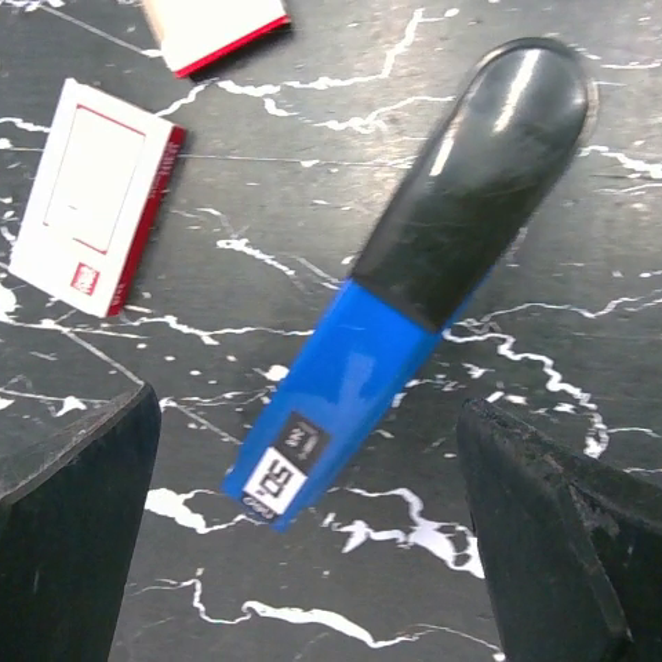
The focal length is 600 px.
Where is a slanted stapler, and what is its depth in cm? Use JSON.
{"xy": [403, 305], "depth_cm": 13.6}
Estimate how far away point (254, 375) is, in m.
0.205
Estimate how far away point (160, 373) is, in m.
0.212
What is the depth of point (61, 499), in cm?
9.5
